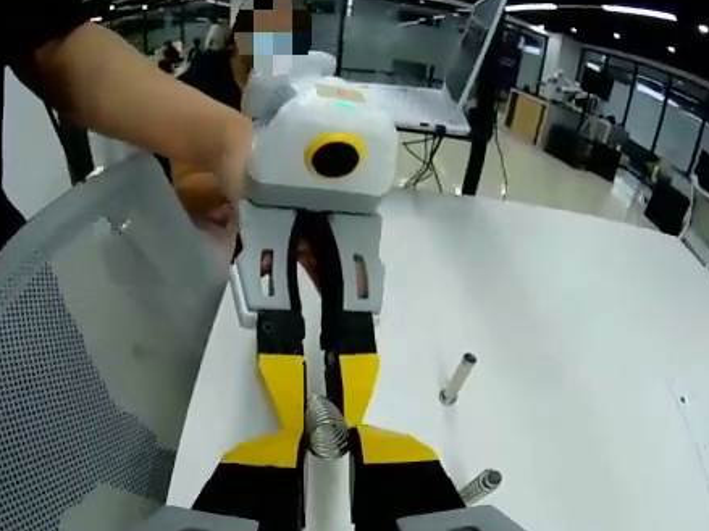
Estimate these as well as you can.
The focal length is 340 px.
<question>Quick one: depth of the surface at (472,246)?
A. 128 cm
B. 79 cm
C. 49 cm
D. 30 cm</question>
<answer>C</answer>
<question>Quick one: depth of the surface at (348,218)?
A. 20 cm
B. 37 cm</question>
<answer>A</answer>
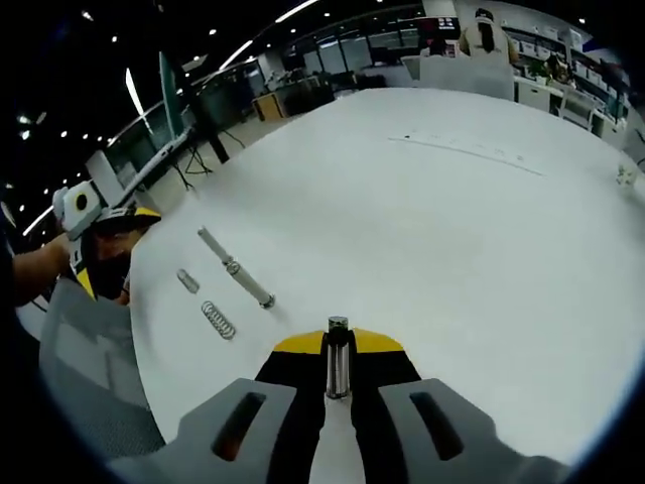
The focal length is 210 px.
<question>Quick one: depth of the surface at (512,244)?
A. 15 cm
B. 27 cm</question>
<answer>A</answer>
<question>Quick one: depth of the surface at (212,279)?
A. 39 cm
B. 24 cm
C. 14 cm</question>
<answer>B</answer>
